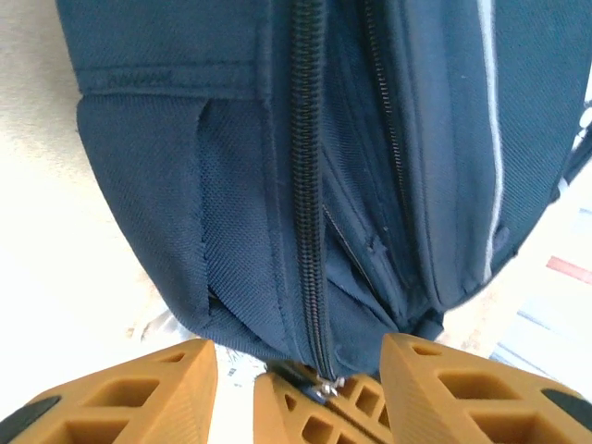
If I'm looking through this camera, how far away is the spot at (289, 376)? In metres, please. 0.147 metres.
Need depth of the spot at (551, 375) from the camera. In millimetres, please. 640 millimetres.
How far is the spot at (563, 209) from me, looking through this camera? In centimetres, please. 57.1 centimetres.
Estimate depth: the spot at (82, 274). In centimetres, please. 14.4 centimetres.
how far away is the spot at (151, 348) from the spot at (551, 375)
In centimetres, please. 73.9 centimetres.
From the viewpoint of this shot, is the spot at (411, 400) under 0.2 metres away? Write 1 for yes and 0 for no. 1
